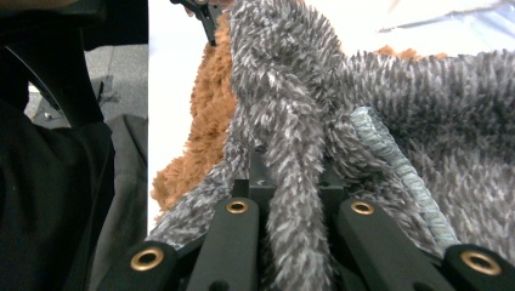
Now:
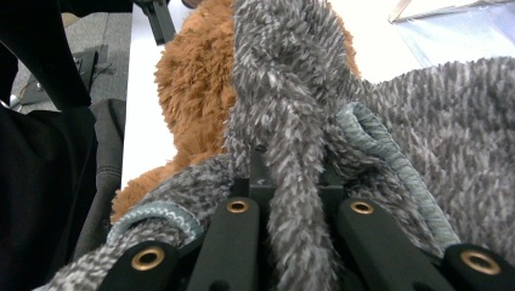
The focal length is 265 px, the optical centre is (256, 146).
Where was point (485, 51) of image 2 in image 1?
[462, 52]
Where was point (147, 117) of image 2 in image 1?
[165, 118]
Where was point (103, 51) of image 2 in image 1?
[109, 81]
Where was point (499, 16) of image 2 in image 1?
[471, 24]
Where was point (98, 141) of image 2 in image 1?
[116, 149]
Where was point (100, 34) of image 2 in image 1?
[105, 66]
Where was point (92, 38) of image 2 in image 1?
[98, 69]
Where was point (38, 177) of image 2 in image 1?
[63, 178]
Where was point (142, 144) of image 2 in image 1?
[162, 141]
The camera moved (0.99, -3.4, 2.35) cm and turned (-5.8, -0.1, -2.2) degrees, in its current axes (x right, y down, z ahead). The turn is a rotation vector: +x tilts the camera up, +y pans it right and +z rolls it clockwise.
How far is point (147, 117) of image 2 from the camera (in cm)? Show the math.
In image 1: (165, 118)
Lens distortion: small
Without the rotation = (165, 118) rotated by (5.8, 0.1, 2.2) degrees = (166, 87)
Disparity in y = 87 - 117 = -30 px
Pixels from centre = 87 - 146 = -59 px
Depth = (focal length * move down - pixels from centre * move ahead) / disparity = (265 * (-3.4) - (-59) * 2.35) / (-30) = (-901 - (-138.65)) / (-30) = -762.35 / (-30) = 25.4 cm
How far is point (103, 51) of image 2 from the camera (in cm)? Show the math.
In image 1: (109, 81)
Lens distortion: small
Without the rotation = (109, 81) rotated by (5.8, 0.1, 2.2) degrees = (108, 46)
Disparity in x = 108 - 103 = 5 px, too small to triangulate
Depth by eye ~ 136.9 cm
